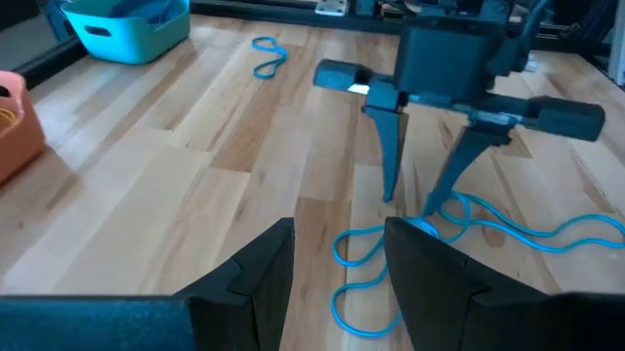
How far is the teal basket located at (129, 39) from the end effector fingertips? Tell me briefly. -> 39.6 cm.
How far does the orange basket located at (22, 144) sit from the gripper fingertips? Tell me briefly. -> 28.7 cm away.
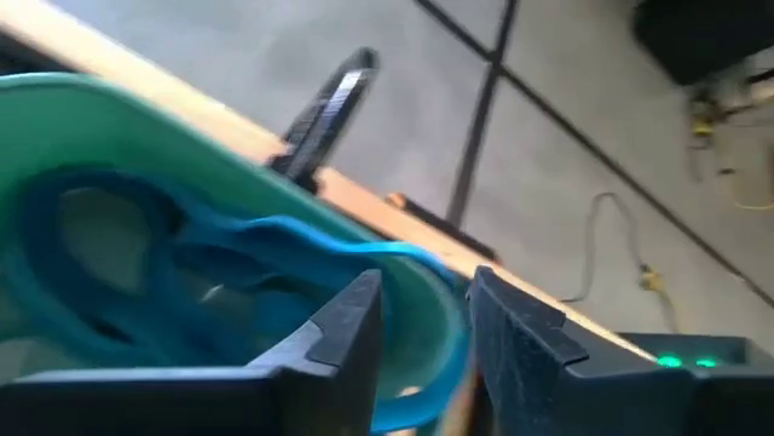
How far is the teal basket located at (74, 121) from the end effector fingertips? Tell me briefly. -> 10.5 cm.
